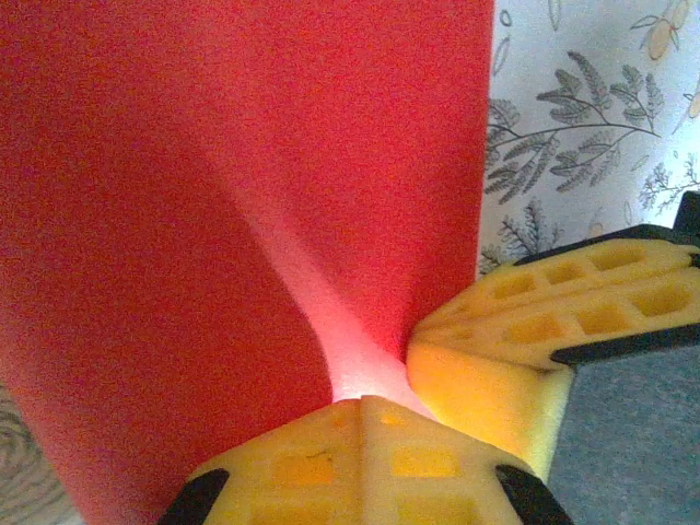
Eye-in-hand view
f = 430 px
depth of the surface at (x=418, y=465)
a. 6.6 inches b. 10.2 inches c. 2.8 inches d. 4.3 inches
c
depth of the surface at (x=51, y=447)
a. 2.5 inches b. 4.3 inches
a
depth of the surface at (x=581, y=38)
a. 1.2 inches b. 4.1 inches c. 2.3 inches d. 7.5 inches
b
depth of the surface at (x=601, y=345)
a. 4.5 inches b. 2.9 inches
b
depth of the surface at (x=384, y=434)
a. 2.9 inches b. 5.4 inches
a
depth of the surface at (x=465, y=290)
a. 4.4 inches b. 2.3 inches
a
